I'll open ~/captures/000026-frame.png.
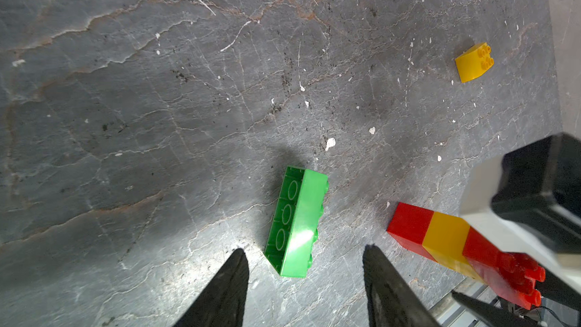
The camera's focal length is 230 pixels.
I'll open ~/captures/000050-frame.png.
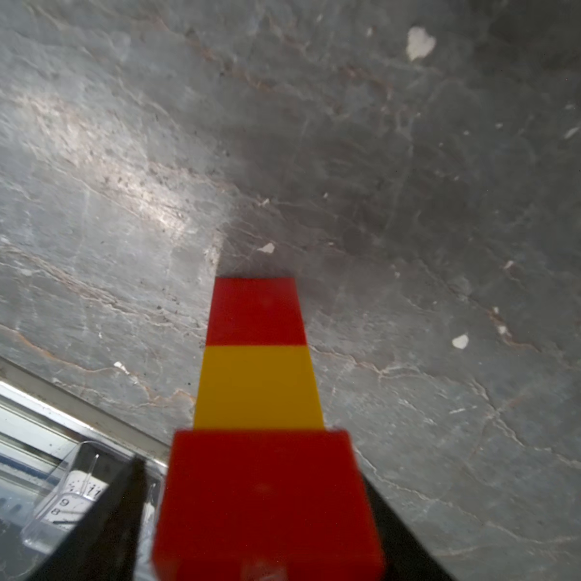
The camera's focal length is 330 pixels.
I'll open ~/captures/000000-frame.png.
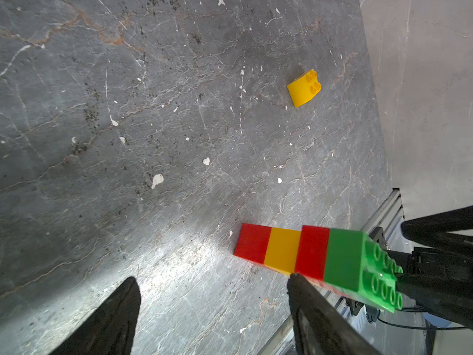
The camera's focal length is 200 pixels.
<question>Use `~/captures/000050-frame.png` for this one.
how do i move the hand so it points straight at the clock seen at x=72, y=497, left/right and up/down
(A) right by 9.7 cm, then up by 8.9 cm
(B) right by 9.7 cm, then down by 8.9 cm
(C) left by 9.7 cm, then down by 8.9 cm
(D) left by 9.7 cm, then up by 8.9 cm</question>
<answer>C</answer>
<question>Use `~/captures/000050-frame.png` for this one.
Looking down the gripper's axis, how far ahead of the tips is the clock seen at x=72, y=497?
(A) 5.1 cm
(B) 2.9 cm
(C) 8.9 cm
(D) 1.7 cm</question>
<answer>A</answer>
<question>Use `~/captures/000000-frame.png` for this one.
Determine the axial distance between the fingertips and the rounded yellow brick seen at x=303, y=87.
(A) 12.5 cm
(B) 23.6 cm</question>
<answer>B</answer>
